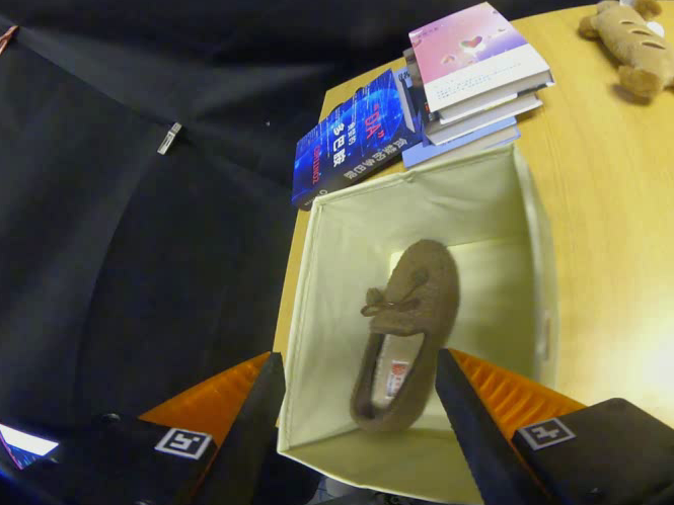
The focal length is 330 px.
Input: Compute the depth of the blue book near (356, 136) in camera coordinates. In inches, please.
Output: 19.3 inches
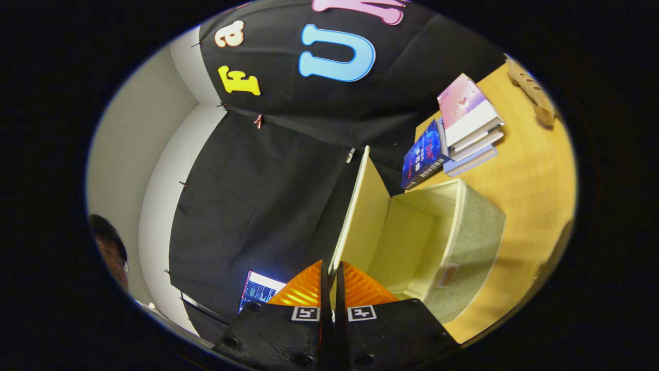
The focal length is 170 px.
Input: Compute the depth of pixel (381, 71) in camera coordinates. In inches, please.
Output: 18.8 inches
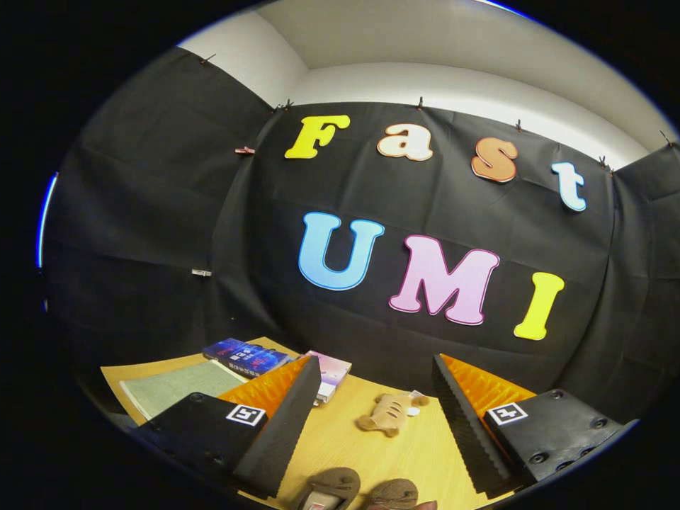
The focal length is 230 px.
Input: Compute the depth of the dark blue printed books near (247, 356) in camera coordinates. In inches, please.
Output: 25.8 inches
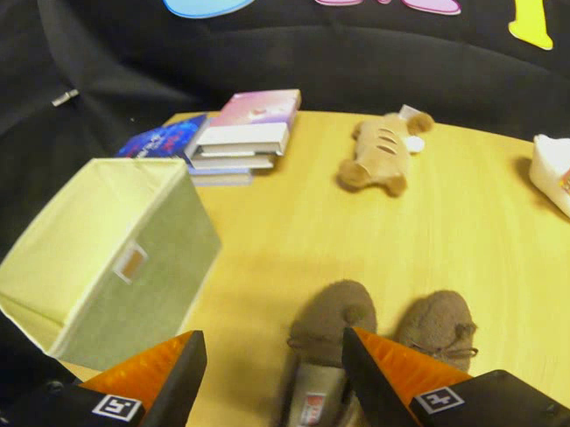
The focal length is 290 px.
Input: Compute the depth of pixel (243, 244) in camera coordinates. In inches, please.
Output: 17.6 inches
